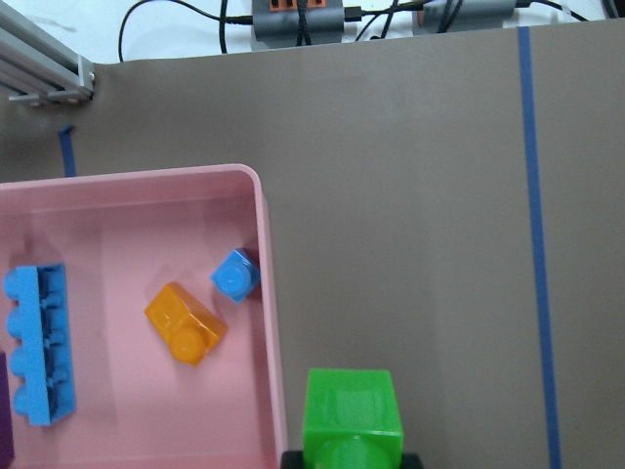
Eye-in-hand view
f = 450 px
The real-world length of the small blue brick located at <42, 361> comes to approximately 5 in.
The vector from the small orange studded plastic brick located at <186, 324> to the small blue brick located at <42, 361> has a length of 5 in.
